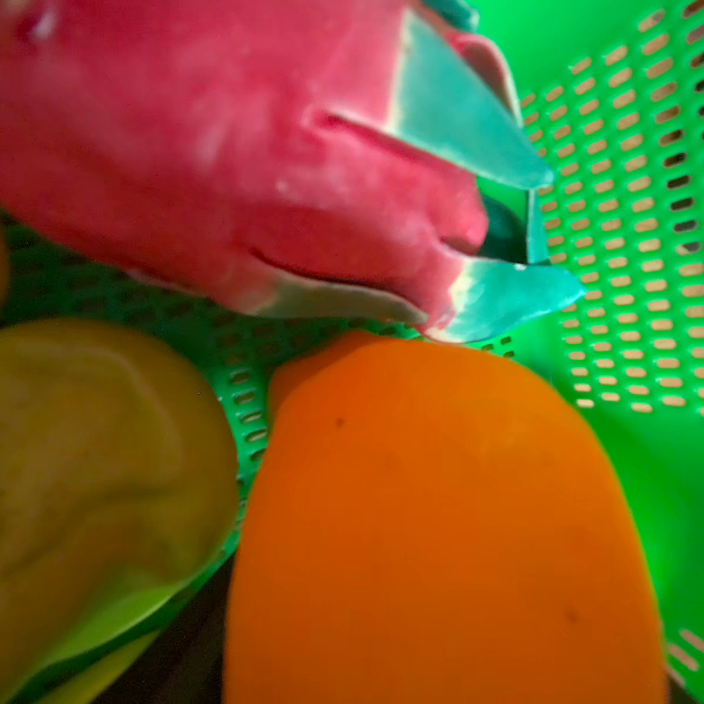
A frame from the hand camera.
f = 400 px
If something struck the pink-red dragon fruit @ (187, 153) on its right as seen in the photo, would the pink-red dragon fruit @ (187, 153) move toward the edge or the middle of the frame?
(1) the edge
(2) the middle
1

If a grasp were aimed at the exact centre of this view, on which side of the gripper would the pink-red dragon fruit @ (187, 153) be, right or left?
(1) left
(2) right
1

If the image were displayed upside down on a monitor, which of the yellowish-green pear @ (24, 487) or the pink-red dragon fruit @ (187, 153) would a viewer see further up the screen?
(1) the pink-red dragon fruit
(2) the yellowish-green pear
2

